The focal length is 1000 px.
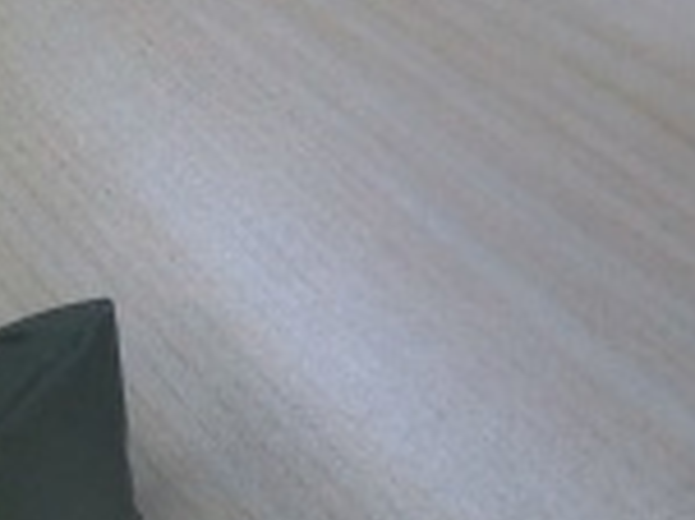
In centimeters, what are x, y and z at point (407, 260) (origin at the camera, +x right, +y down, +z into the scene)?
(0.7, 0.0, 11.6)

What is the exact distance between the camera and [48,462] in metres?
0.076

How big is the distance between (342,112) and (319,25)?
1.5cm

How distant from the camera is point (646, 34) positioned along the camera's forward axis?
13.1cm

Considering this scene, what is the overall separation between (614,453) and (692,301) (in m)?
0.021

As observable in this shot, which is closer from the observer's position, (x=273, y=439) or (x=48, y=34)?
(x=273, y=439)

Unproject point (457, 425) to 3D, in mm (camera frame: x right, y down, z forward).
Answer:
(12, 18, 105)

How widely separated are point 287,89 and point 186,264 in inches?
1.10

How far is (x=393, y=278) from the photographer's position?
0.115 metres

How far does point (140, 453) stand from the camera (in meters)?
0.107

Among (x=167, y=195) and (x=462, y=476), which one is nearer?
(x=462, y=476)

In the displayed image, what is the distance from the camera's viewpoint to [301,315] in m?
0.114

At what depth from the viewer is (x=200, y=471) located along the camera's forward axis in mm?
105

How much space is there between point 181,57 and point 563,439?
2.80 inches

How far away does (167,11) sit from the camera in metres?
0.140

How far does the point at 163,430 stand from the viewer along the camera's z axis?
108 mm

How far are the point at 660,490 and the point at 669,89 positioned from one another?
5.3 cm

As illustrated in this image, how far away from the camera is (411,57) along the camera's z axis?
0.434 ft

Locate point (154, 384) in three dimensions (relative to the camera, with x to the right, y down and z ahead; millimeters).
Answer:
(-21, 14, 111)

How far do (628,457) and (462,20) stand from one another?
64 millimetres
